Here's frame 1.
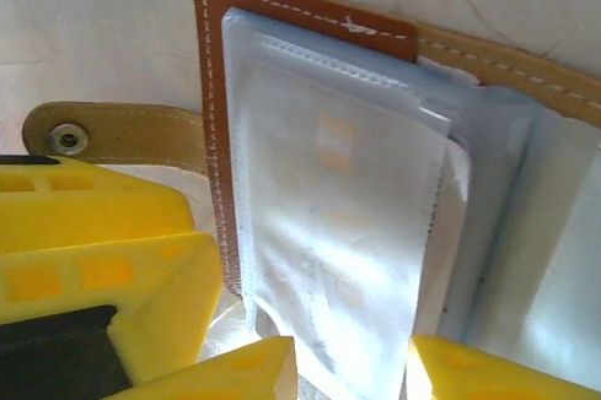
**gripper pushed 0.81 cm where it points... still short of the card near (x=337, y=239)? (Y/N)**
Y.

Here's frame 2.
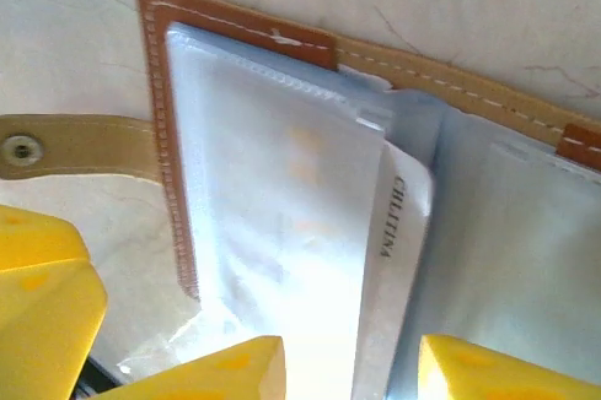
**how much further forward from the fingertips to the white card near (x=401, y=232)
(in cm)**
0.8 cm.

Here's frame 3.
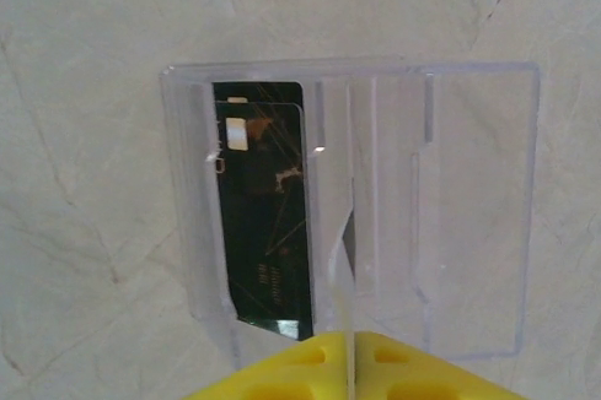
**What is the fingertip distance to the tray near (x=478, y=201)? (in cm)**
14.7 cm.

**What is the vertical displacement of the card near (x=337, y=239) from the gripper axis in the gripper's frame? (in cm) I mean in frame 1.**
Up 1.4 cm.

